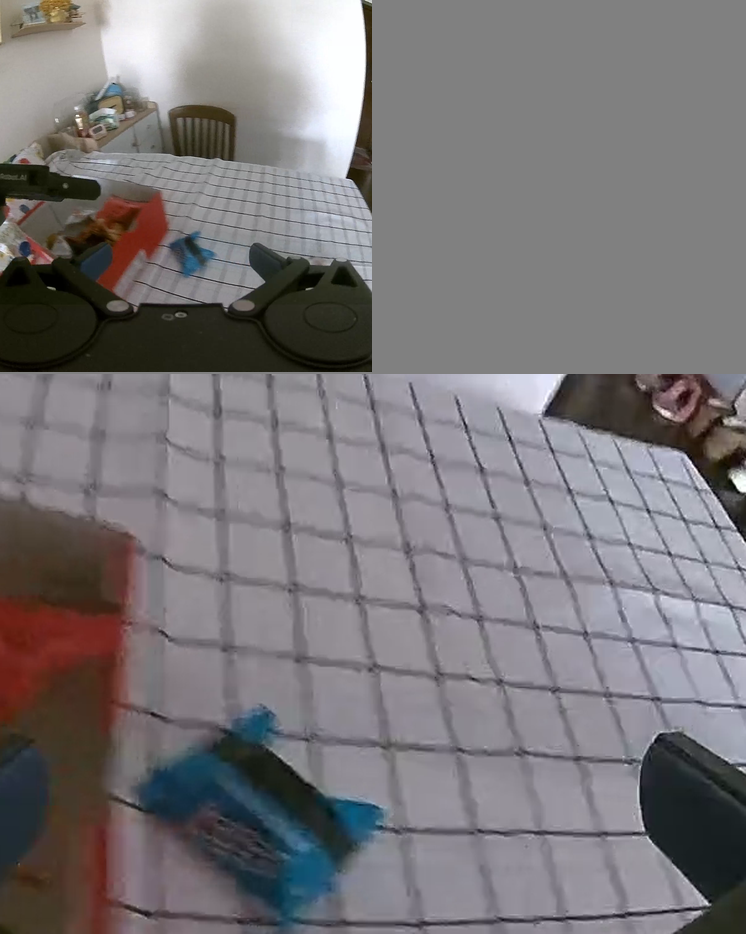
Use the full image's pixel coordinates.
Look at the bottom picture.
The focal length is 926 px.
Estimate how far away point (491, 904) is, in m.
0.386
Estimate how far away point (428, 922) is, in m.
0.368
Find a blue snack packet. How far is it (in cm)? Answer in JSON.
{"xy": [253, 819], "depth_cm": 34.3}
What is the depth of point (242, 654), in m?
0.442
